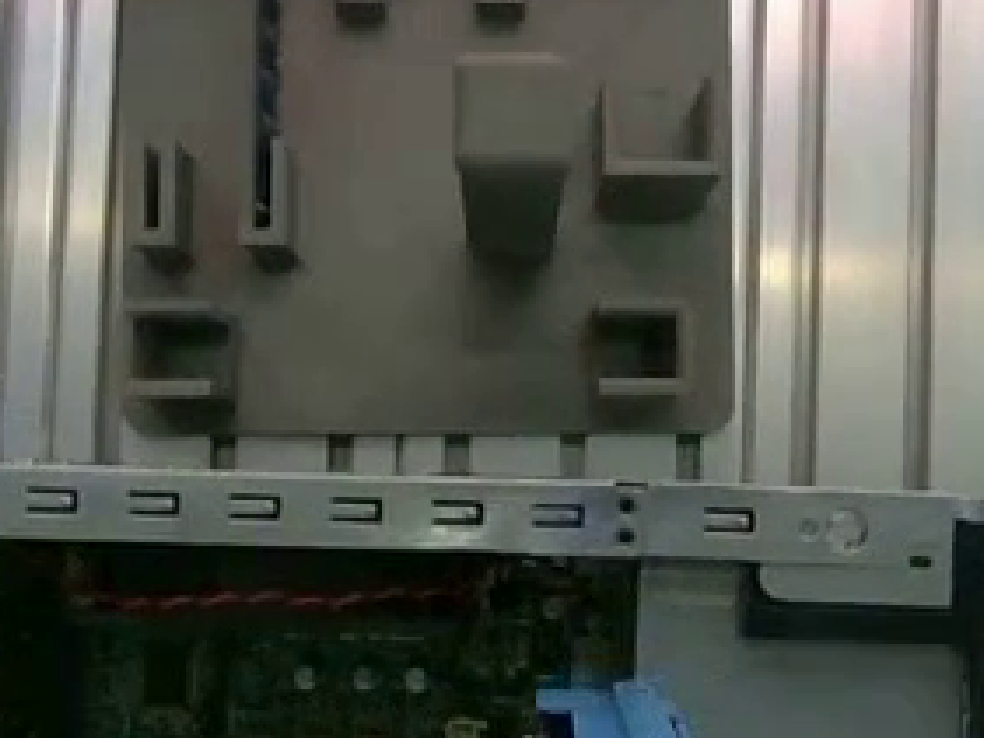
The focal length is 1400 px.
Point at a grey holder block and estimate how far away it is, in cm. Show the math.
Pixel: (520, 117)
Opposite edges: (458, 155), (573, 162)
Size in pixels = √((573 − 458)² + (162 − 155)²) = 115 px
True size ≈ 2.8 cm
Distance from the camera = focal length × true size ÷ size in pixels = 1400 × 2.8 ÷ 115 = 34.1 cm
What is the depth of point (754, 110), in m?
0.49
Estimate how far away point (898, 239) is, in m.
0.49
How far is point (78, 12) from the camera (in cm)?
48.1
